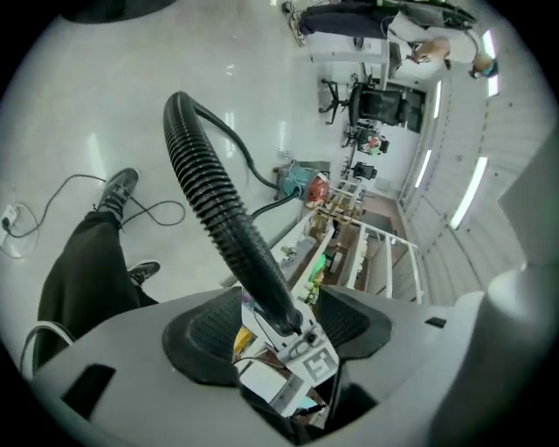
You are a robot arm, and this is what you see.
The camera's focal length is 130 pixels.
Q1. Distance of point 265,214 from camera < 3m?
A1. yes

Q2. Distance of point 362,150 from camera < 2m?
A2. no

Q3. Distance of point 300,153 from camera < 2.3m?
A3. yes

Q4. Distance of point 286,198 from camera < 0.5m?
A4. no

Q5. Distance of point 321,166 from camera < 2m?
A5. yes

